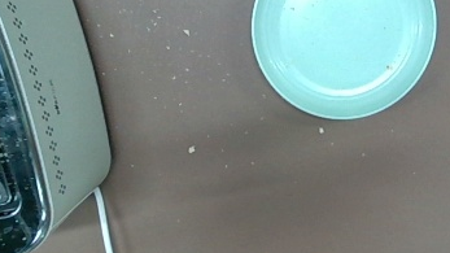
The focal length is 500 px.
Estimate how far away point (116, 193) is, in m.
0.594
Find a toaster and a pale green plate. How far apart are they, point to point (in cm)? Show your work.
Toaster: at (57, 114), depth ≈ 44.6 cm
Pale green plate: at (343, 25), depth ≈ 55.9 cm
Difference across the image ≈ 28.3 cm
Depth difference = 55.9 − 44.6 = 11.3 cm
Straight-line distance = √(difference across the image² + depth difference²) = √(28.3² + 11.3²) = 30.5 cm
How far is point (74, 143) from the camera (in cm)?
47.2
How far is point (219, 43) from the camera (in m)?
0.563
